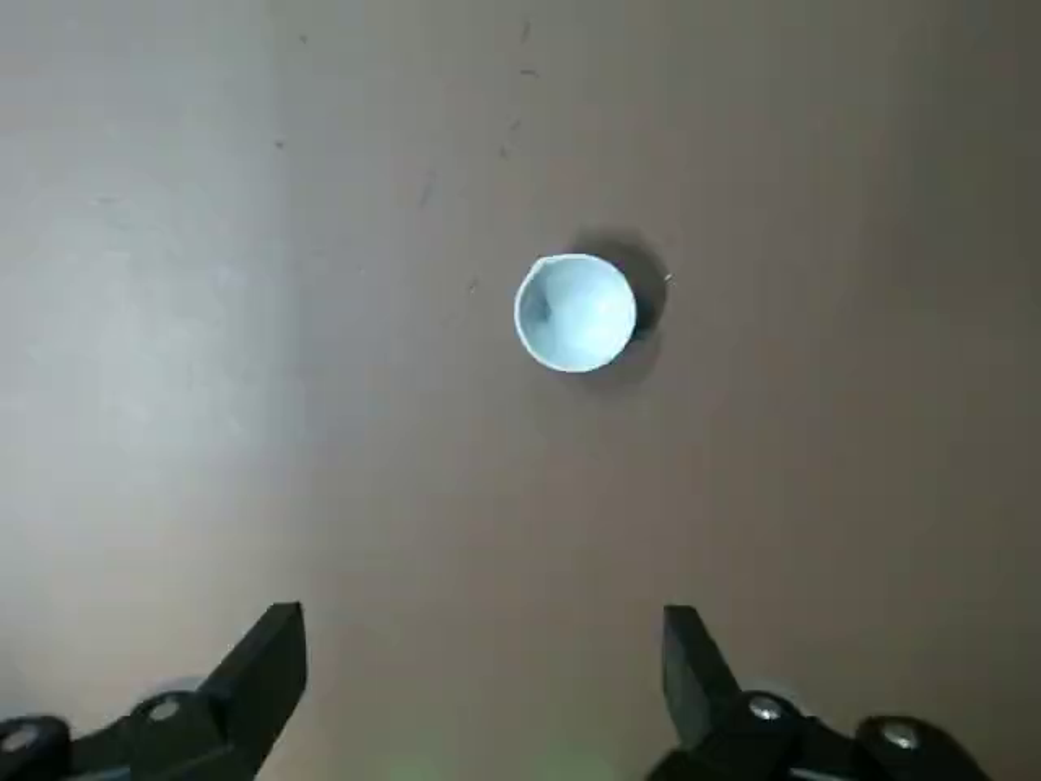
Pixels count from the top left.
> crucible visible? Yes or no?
yes
